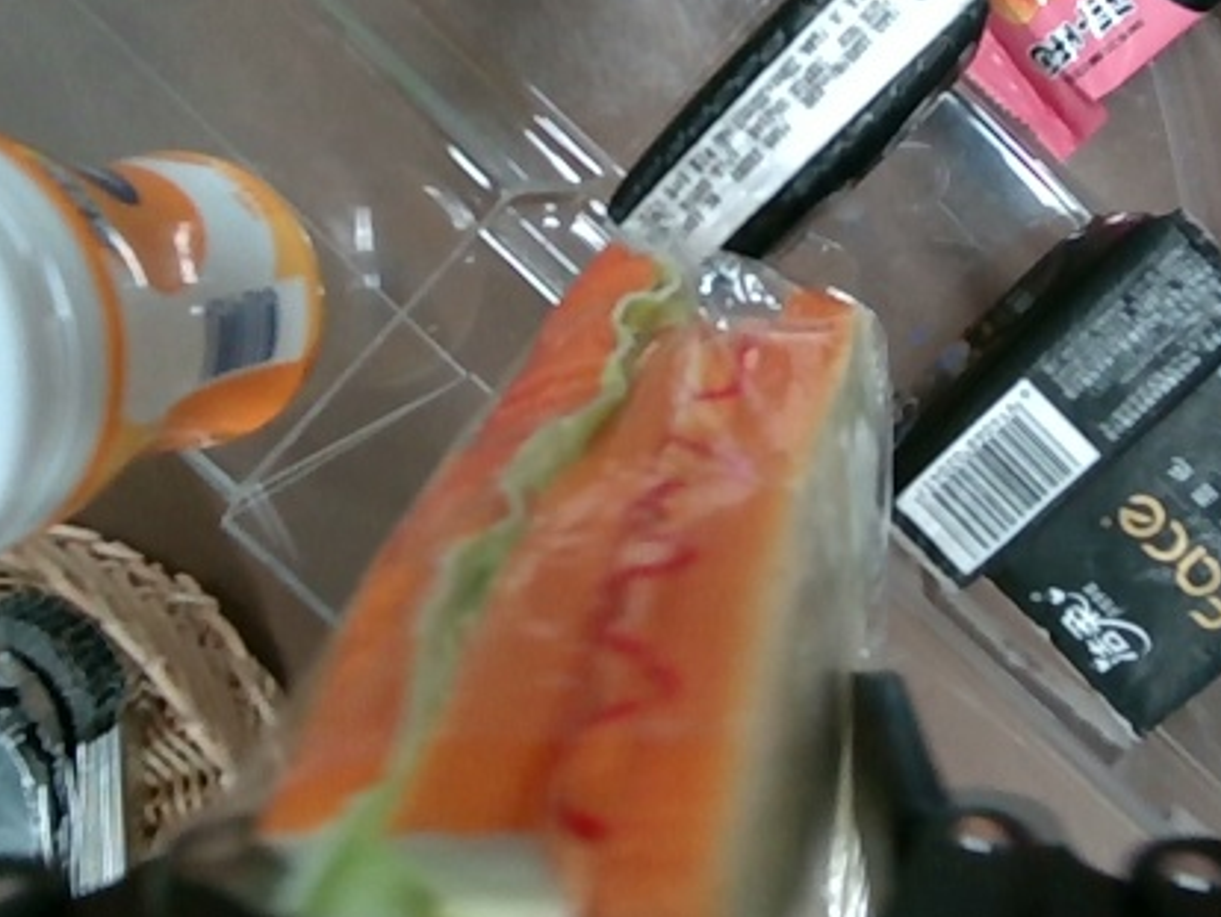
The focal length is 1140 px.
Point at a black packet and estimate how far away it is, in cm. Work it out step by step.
Position in the image: (803, 89)
Edges: (747, 39), (872, 164)
Span in the image = √((872 − 747)² + (164 − 39)²) = 177 px
Real span ≈ 3.2 cm
Depth = focal length × real span / span in the image = 1140 × 3.2 / 177 = 20.6 cm
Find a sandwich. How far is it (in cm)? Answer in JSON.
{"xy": [614, 620], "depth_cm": 11.1}
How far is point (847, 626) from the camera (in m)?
0.143
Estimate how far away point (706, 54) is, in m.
0.328
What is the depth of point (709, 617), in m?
0.111
